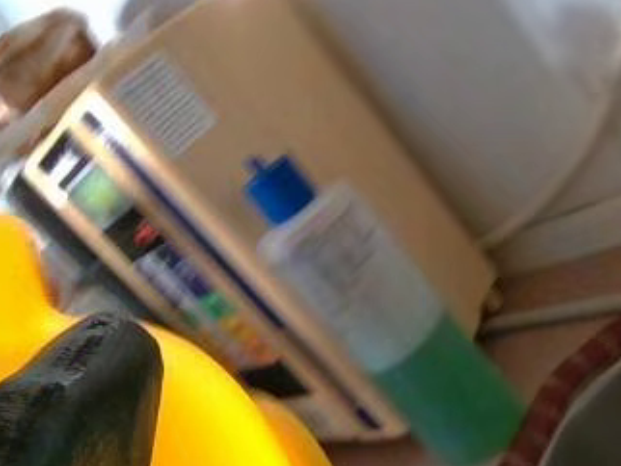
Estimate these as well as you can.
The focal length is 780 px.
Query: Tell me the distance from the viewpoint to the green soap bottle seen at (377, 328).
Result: ~0.394 m
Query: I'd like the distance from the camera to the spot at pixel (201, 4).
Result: ~0.453 m
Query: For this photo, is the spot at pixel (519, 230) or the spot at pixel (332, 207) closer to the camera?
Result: The spot at pixel (332, 207)
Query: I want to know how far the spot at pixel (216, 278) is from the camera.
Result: ~0.453 m
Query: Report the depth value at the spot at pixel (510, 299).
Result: ~0.542 m
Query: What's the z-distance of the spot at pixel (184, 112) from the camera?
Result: ~0.427 m
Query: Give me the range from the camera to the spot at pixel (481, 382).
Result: ~0.411 m
